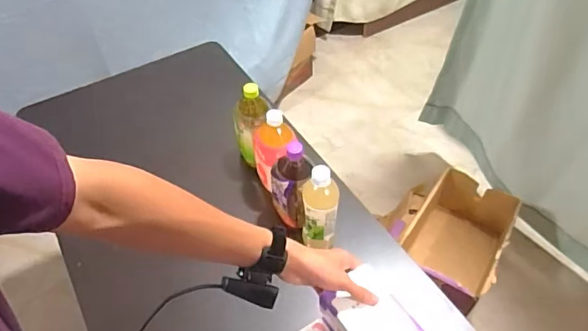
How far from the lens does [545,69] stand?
146.5 centimetres

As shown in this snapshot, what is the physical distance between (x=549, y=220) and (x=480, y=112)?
44.7 cm

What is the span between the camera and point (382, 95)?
2.215 metres

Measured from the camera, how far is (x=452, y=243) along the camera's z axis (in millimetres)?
1547

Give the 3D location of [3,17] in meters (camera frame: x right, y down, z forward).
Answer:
(-0.877, -0.443, 1.386)

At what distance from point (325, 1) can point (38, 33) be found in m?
1.360

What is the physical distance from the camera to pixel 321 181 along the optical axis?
2.521 ft

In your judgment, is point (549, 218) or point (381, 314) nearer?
point (381, 314)

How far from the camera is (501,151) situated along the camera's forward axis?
1.667 m

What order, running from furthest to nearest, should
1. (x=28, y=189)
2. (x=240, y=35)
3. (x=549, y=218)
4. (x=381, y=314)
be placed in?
(x=240, y=35) → (x=549, y=218) → (x=381, y=314) → (x=28, y=189)

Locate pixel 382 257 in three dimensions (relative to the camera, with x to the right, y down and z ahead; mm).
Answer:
(184, 192, 939)

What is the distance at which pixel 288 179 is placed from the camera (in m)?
0.852

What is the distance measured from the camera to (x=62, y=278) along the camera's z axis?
5.142 ft

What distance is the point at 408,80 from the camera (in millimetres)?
2251

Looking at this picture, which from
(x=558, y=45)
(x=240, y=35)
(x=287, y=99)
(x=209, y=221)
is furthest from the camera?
(x=287, y=99)

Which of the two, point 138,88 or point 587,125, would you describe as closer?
point 138,88

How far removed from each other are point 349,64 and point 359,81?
0.129 metres

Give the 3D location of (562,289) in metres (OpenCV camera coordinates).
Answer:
(0.928, 0.431, 1.556)

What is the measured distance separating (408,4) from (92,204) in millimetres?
2354

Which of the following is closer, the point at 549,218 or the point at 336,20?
the point at 549,218

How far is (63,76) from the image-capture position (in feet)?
5.113

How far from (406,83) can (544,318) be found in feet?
3.939

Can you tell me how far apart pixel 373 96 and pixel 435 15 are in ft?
2.301
